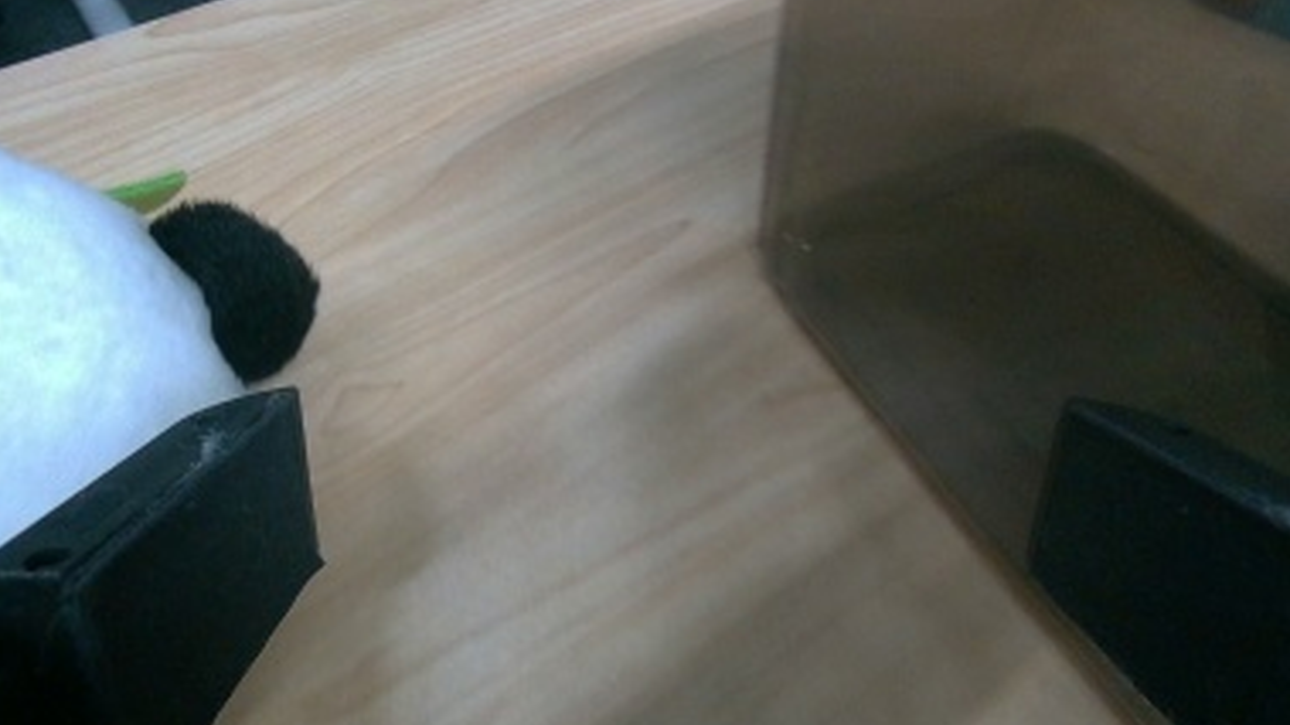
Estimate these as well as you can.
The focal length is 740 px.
I need the width of the black ear. Answer in a sentence.
Answer: That'd be about 1.6 centimetres.
Checking: how far is the black ear from my camera right now? Tell me briefly.
Answer: Maybe 11.5 centimetres.
If you measured the black ear with a tape, what would you get along its longest side? Tell me briefly.
Answer: About 3.0 centimetres.
